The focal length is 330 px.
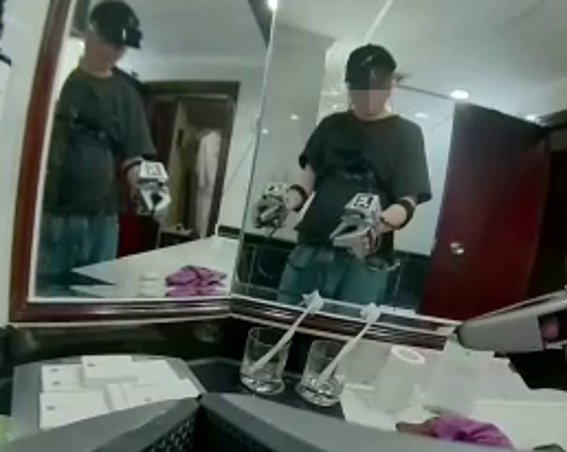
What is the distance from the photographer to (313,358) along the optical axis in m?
0.583

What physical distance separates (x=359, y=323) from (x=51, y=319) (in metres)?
0.528

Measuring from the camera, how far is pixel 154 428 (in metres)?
0.078

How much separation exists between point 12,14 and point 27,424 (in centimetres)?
48.8

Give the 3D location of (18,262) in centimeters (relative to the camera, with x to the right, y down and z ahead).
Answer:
(-34.6, 4.9, 34.6)

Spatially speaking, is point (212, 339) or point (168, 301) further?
point (212, 339)

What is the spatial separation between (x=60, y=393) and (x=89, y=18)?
513mm

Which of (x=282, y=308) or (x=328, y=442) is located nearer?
(x=328, y=442)

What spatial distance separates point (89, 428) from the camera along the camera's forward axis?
2.80 inches

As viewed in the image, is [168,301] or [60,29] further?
[168,301]

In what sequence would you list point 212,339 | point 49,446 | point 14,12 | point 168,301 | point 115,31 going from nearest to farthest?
point 49,446 → point 14,12 → point 115,31 → point 168,301 → point 212,339

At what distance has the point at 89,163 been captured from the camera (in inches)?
16.00

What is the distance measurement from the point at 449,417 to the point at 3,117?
2.530ft

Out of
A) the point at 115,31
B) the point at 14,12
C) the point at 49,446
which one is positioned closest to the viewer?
the point at 49,446

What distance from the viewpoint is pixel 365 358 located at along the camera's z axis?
24.48 inches

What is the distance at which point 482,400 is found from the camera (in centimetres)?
56.9

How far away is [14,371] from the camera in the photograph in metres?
0.357

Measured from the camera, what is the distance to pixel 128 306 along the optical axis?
47.5 centimetres

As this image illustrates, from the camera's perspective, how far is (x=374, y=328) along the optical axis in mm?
628

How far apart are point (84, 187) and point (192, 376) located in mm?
335

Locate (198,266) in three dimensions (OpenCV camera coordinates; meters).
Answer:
(-0.147, 0.073, 0.569)

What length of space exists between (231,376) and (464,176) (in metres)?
1.977

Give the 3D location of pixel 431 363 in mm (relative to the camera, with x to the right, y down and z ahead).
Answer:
(292, 257, 615)
